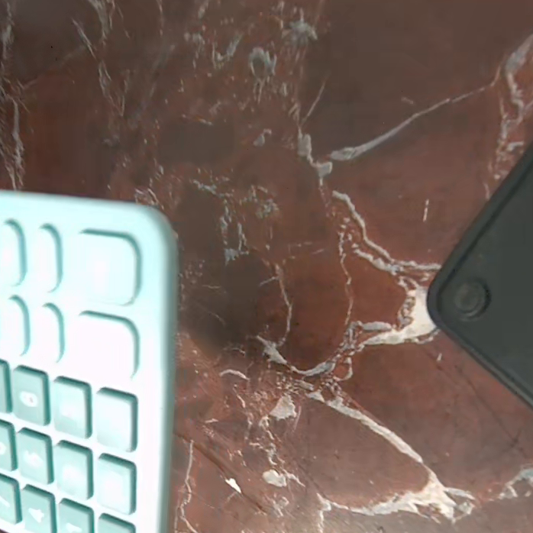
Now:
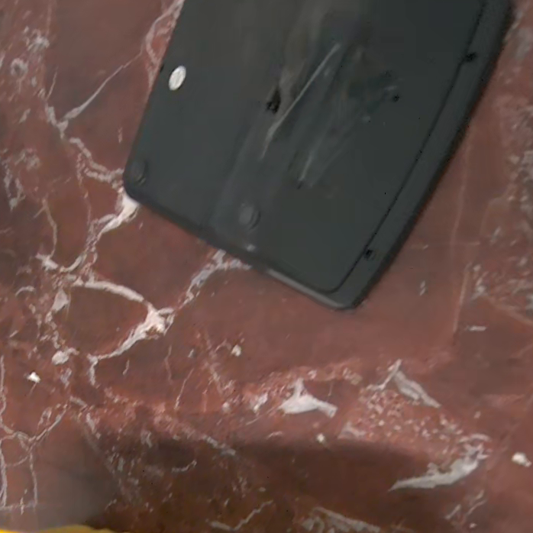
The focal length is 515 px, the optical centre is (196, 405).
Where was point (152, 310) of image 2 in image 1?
[436, 482]
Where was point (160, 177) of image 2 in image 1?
[512, 327]
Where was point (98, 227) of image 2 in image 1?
[363, 333]
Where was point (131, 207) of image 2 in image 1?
[426, 325]
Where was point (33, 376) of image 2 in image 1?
[232, 483]
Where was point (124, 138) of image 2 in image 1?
[432, 218]
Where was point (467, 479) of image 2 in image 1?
out of view
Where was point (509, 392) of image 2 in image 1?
out of view
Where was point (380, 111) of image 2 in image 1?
out of view
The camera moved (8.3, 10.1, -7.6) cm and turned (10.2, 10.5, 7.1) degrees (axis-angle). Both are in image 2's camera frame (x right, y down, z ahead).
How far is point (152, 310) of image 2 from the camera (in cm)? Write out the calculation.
Match in image 1: (436, 482)
Lens distortion: small, but non-square pixels can throw off triangulation
Depth ≈ 27.7 cm
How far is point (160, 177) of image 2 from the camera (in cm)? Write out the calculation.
Match in image 1: (512, 327)
Lens distortion: small, but non-square pixels can throw off triangulation
Depth ≈ 25.3 cm
